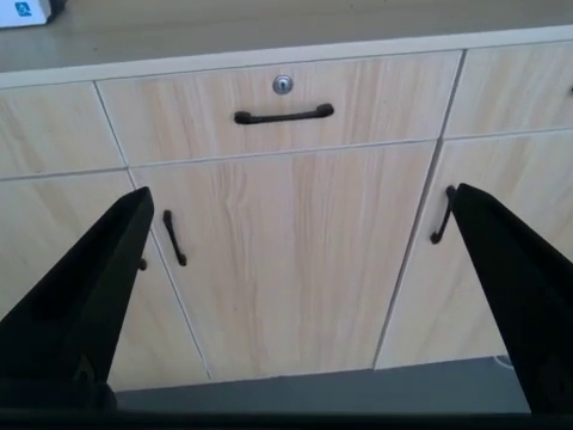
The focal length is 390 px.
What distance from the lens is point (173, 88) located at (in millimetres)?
457

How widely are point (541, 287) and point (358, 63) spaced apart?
1.406 feet

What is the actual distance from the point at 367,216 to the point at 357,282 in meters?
0.197

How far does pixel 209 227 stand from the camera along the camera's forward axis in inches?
24.96

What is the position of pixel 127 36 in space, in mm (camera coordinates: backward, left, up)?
(-477, 197, 220)

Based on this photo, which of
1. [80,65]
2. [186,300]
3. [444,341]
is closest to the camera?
[80,65]

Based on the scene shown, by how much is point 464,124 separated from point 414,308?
463 mm

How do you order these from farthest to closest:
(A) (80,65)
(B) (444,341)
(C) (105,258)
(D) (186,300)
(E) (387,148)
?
(B) (444,341) → (D) (186,300) → (E) (387,148) → (A) (80,65) → (C) (105,258)

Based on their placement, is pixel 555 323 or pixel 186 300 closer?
pixel 555 323

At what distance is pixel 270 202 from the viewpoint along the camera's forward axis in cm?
60.6

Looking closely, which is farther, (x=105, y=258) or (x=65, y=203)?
(x=65, y=203)

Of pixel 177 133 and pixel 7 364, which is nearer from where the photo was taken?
pixel 7 364

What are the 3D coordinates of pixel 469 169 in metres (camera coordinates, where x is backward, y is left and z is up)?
(-0.593, -0.274, 0.069)

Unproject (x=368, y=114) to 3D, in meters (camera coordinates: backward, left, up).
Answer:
(-0.518, -0.107, 0.132)

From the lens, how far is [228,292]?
0.776m

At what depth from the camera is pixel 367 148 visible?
0.549 metres

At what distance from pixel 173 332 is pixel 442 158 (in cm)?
67.1

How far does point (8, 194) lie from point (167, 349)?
546mm

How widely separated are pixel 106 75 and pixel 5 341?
1.446 ft

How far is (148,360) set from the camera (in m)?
0.980

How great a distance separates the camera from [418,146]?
555 millimetres

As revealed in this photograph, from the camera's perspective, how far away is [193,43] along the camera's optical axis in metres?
0.459

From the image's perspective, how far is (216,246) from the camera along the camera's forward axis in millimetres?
672
